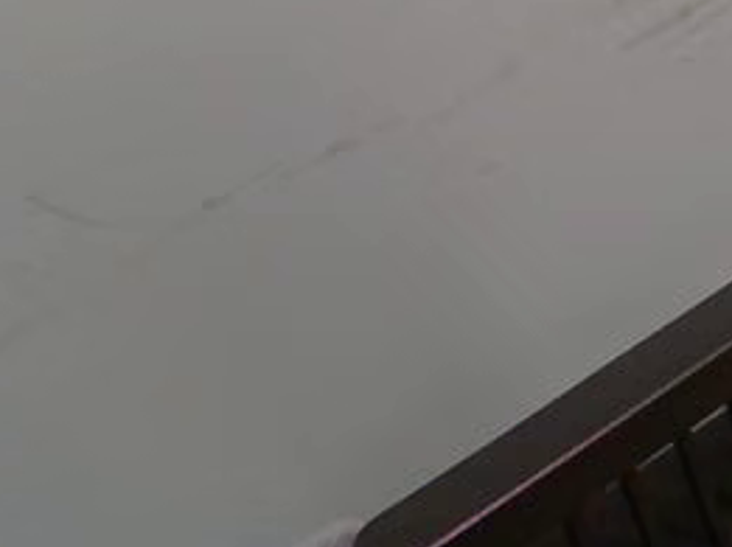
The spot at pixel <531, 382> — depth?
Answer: 21 inches
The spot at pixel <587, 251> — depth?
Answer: 21 inches
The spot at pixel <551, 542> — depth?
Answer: 16 inches
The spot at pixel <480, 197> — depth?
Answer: 19 inches
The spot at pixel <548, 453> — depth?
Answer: 16 inches
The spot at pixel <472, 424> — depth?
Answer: 21 inches
